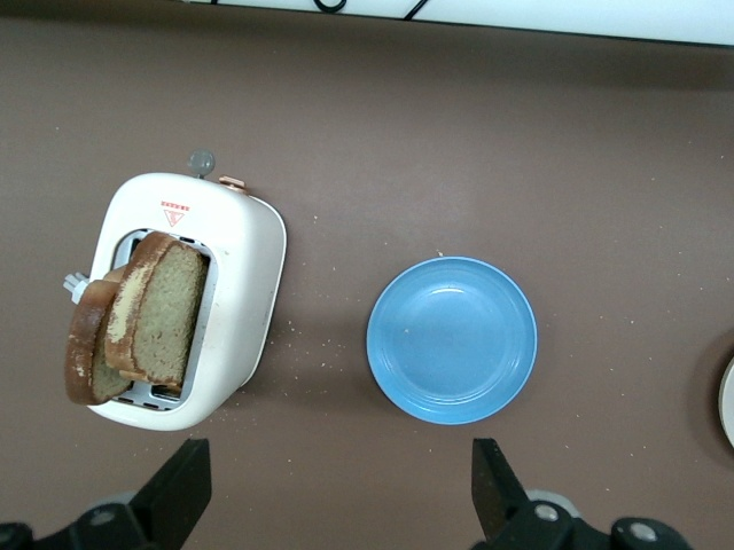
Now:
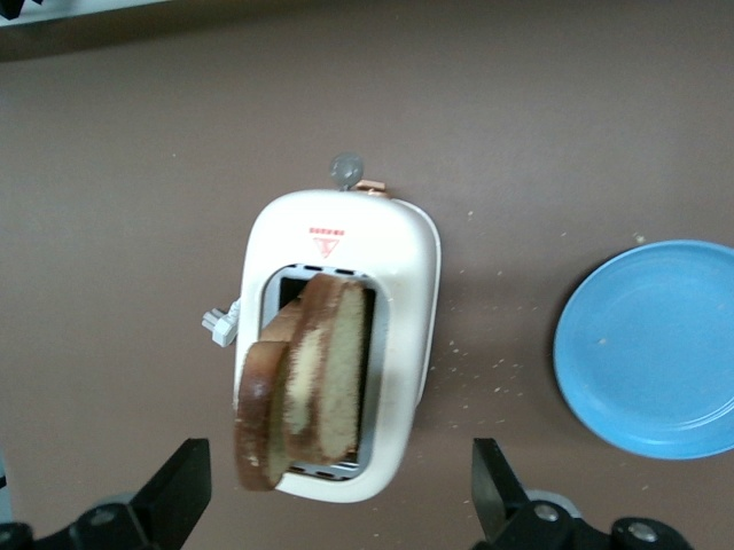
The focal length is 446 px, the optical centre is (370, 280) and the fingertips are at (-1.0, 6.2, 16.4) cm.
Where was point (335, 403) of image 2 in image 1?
[156, 332]
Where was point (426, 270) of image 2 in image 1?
[253, 247]
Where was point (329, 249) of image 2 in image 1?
[176, 220]
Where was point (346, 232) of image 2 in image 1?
[191, 208]
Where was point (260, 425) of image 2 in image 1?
[90, 342]
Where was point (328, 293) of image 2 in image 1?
[158, 244]
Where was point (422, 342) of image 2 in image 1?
[246, 304]
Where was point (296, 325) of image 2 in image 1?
[128, 263]
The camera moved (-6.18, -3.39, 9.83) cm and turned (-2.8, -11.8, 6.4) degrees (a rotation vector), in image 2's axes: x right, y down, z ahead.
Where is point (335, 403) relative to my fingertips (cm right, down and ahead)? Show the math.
Same point in image 1: (156, 332)
Lens distortion: small
With the camera's turn undone = (156, 332) rotated by (2.8, 11.8, -6.4) degrees = (266, 324)
Disparity in y = 324 − 403 = -79 px
Pixels from centre = 324 − 280 = 44 px
Depth = (focal length × move down − pixels from centre × move ahead) / disparity = (446 × (-3.39) − 44 × 9.83) / (-79) = (-1511.94 − 432.52) / (-79) = -1944.46 / (-79) = 24.6 cm
Right of the camera = (x − centre x) × depth / focal length = (335 − 370) × 24.6 / 446 = -1.9 cm
Down from the camera = (y − centre y) × depth / focal length = (403 − 280) × 24.6 / 446 = 6.8 cm
Offset = (right, down, depth) − fingertips = (-1.9, 6.8, 24.6) − (-1.0, 6.2, 16.4) = (-0.9, 0.6, 8.2) cm
Is that point where the fingertips would close? no
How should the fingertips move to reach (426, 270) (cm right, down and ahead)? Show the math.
Same point in image 1: (253, 247)
Lens distortion: small
With the camera's turn undone = (253, 247) rotated by (2.8, 11.8, -6.4) degrees = (343, 234)
Disparity in x = 343 − 426 = -83 px
Pixels from centre = 343 − 370 = -27 px
Depth = (focal length × move right − pixels from centre × move ahead) / disparity = (446 × (-6.18) − (-27) × 9.83) / (-83) = (-2756.28 − (-265.41)) / (-83) = -2490.87 / (-83) = 30.0 cm
Right of the camera = (x − centre x) × depth / focal length = (426 − 370) × 30.0 / 446 = 3.8 cm
Down from the camera = (y − centre y) × depth / focal length = (270 − 280) × 30.0 / 446 = -0.7 cm
Offset = (right, down, depth) − fingertips = (3.8, -0.7, 30.0) − (-1.0, 6.2, 16.4) = (4.8, -6.9, 13.6) cm
Is that point where the fingertips would close? no
